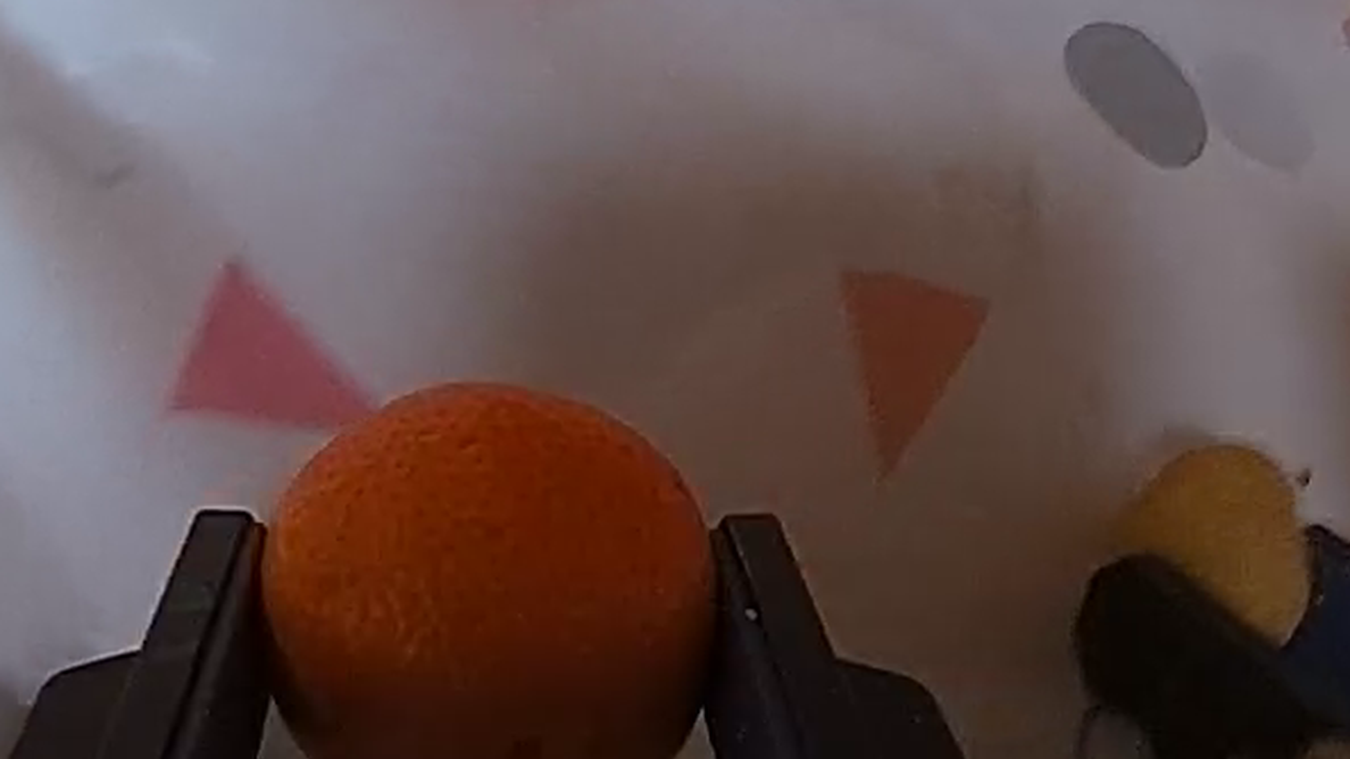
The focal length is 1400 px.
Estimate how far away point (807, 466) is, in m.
0.16
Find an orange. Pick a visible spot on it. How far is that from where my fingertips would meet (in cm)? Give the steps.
Where the fingertips would meet: at (476, 544), depth ≈ 13.1 cm
Orange: at (485, 569), depth ≈ 10.1 cm
Ahead = object depth - fingertip depth = 10.1 - 13.1 = -3.0 cm
Right of the fingertips ≈ 0.1 cm
Down from the fingertips ≈ -0.6 cm
Distance = sqrt(ahead^2 + right^2 + down^2) = sqrt((-3.0)^2 + 0.1^2 + (-0.6)^2) = 3.1 cm
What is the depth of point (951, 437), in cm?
16.9
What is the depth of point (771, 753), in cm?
8.8
